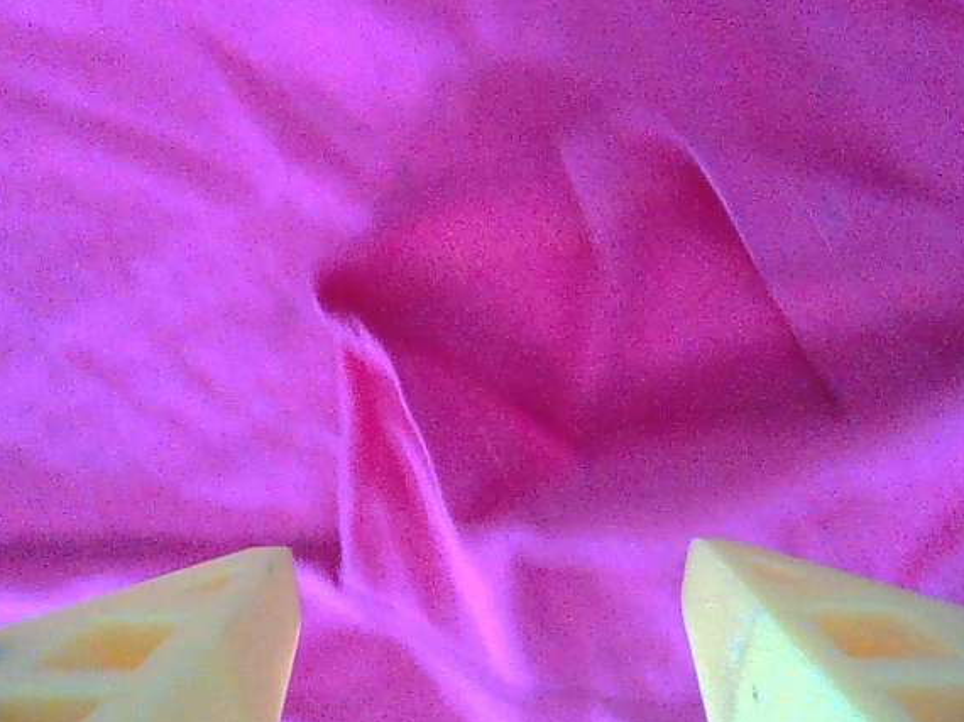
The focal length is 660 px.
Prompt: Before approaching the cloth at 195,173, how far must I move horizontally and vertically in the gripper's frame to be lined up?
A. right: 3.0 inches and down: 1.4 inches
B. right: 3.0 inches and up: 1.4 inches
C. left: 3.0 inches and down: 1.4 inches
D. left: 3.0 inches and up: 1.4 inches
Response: D. left: 3.0 inches and up: 1.4 inches

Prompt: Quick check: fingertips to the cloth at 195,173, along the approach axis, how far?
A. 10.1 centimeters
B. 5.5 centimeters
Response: A. 10.1 centimeters

